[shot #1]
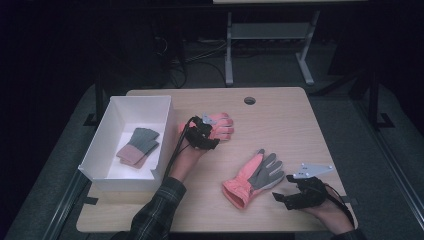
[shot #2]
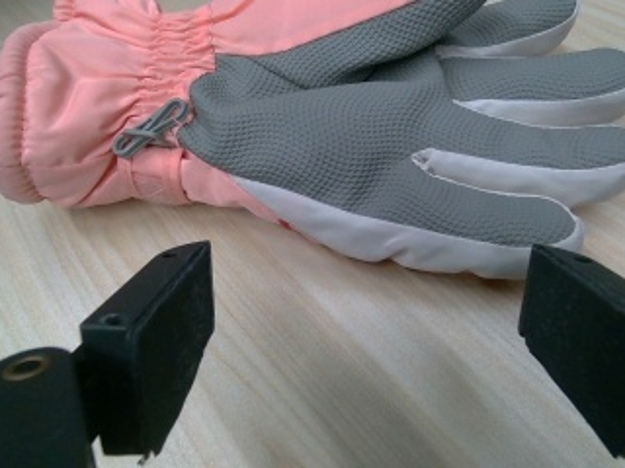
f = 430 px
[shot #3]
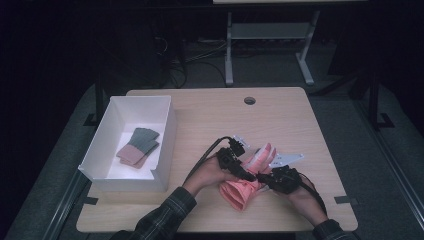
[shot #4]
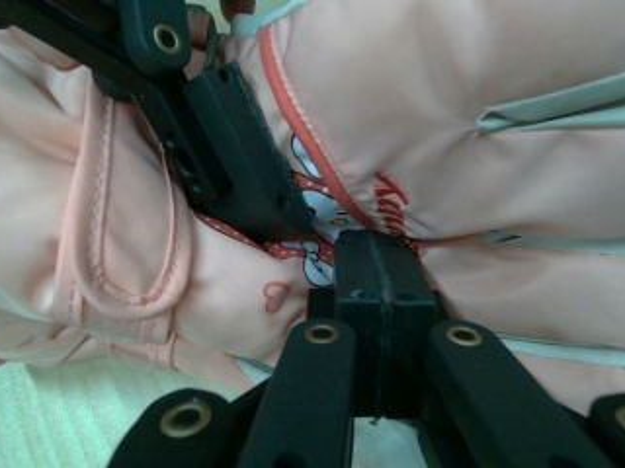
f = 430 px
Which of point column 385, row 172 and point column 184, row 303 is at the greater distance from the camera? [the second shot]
point column 385, row 172
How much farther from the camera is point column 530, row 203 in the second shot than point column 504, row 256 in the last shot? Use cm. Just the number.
2.9
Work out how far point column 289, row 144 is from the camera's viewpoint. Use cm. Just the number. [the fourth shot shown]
10.7
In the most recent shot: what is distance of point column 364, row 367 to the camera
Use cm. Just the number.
7.6
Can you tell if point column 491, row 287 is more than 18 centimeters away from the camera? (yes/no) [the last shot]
No
